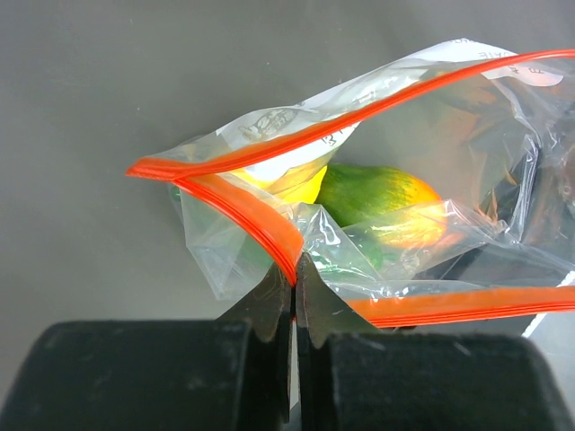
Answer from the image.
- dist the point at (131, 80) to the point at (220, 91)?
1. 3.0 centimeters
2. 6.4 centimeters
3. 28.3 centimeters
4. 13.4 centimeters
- 2
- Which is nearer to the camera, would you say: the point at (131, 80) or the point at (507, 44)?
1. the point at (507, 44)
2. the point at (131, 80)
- 2
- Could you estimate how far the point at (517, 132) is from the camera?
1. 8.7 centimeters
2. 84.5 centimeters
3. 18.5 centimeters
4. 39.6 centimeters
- 4
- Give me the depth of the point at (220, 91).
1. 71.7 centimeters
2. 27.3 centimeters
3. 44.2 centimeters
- 2
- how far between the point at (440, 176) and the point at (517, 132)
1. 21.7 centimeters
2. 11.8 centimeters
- 2
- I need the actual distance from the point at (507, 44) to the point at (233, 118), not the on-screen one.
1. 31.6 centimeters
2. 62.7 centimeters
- 1
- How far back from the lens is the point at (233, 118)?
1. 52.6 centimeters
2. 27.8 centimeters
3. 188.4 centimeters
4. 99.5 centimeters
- 2
